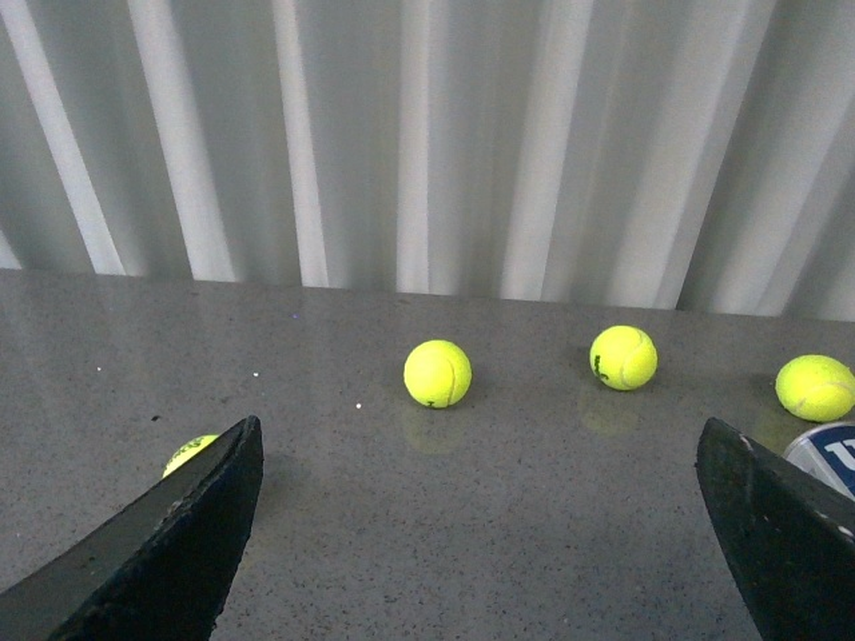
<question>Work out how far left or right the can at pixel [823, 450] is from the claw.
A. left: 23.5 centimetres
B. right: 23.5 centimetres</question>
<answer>B</answer>
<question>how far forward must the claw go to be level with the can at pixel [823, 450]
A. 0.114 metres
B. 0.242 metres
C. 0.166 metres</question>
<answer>C</answer>
